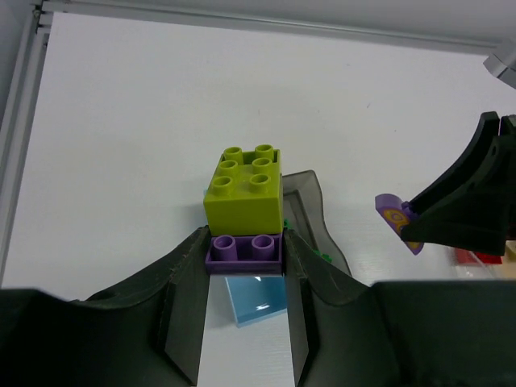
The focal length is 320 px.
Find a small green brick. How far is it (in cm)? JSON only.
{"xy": [244, 195], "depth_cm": 13.3}
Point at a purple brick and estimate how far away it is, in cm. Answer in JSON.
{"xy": [234, 255], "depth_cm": 13.3}
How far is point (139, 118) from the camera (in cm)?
48.3
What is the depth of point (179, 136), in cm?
48.6
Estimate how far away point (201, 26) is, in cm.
56.1
